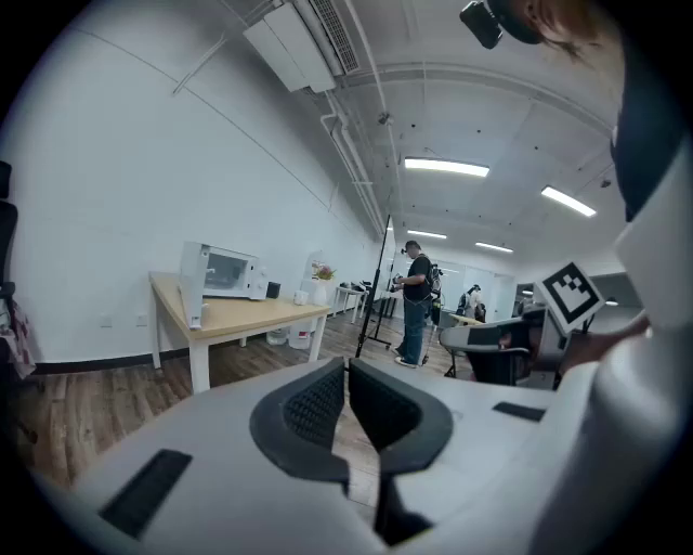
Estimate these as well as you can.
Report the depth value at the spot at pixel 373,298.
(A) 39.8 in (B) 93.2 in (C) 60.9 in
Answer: (C)
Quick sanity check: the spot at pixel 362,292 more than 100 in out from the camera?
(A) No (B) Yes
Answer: (B)
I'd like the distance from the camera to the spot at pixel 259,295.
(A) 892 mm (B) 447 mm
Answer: (A)
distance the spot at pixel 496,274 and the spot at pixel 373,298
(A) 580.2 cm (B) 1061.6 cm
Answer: (A)
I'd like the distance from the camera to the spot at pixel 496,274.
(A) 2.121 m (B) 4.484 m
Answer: (B)
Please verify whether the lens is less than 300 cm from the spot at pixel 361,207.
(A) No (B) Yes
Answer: (A)
